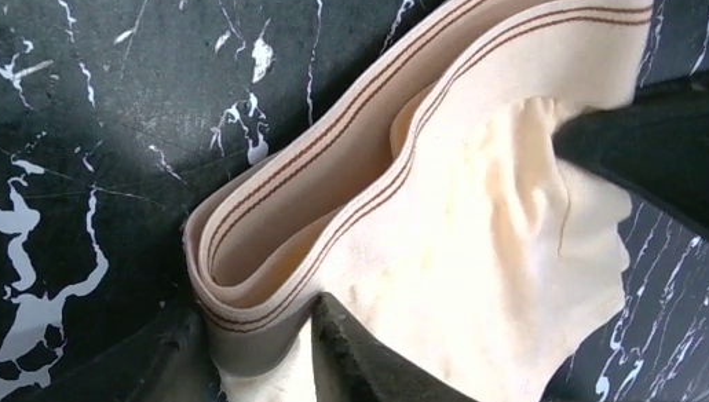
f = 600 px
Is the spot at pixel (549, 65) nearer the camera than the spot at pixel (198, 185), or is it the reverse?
spot at pixel (198, 185)
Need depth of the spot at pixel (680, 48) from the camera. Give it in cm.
26.7
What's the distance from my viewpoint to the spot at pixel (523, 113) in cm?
18.7
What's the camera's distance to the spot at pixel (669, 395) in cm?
52.2
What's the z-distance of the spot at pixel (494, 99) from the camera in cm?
17.6
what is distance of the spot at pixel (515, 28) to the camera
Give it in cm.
15.9
